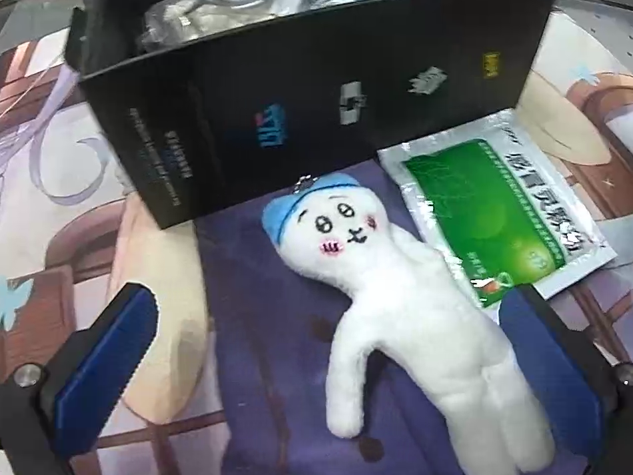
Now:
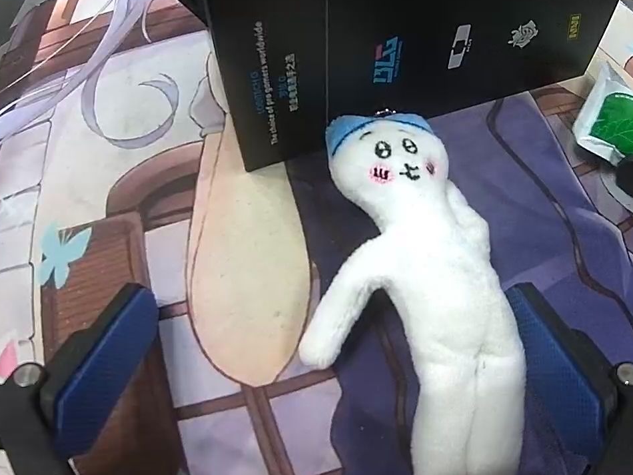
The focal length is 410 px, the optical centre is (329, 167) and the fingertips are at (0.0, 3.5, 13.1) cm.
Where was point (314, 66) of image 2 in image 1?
[198, 138]
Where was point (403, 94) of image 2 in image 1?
[299, 153]
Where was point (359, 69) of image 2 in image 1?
[244, 136]
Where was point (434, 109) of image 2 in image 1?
[338, 161]
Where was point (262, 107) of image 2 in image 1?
[156, 177]
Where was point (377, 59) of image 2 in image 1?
[259, 125]
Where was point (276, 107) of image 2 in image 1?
[171, 176]
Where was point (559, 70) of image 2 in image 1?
[485, 106]
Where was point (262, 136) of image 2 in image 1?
[166, 199]
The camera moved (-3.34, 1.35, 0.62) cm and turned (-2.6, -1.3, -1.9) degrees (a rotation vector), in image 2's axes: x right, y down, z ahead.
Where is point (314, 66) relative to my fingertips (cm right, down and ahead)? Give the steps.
Same point in image 1: (198, 138)
Lens distortion: small
Without the rotation = (198, 138) rotated by (2.6, 1.3, 1.9) degrees = (209, 115)
Shift in x = 209 - 314 = -105 px
Pixels from centre = 209 - 329 = -120 px
Depth = (focal length * move right - pixels from centre * move ahead) / shift = (410 * (-3.34) - (-120) * 0.62) / (-105) = (-1369.4 - (-74.4)) / (-105) = -1295 / (-105) = 12.3 cm
Right of the camera = (x - centre x) * depth / focal length = (314 - 329) * 12.3 / 410 = -0.5 cm
Down from the camera = (y - centre y) * depth / focal length = (66 - 167) * 12.3 / 410 = -3.0 cm
Offset = (right, down, depth) - fingertips = (-0.5, -3.0, 12.3) - (0.0, 3.5, 13.1) = (-0.5, -6.5, -0.8) cm
Is that point where the fingertips would close? no
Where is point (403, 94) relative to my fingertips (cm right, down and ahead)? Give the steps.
Same point in image 1: (299, 153)
Lens distortion: small
Without the rotation = (299, 153) rotated by (2.6, 1.3, 1.9) degrees = (309, 134)
Shift in x = 309 - 403 = -94 px
Pixels from centre = 309 - 329 = -20 px
Depth = (focal length * move right - pixels from centre * move ahead) / shift = (410 * (-3.34) - (-20) * 0.62) / (-94) = (-1369.4 - (-12.4)) / (-94) = -1357 / (-94) = 14.4 cm
Right of the camera = (x - centre x) * depth / focal length = (403 - 329) * 14.4 / 410 = 2.6 cm
Down from the camera = (y - centre y) * depth / focal length = (94 - 167) * 14.4 / 410 = -2.6 cm
Offset = (right, down, depth) - fingertips = (2.6, -2.6, 14.4) - (0.0, 3.5, 13.1) = (2.6, -6.1, 1.3) cm
Is that point where the fingertips would close? no
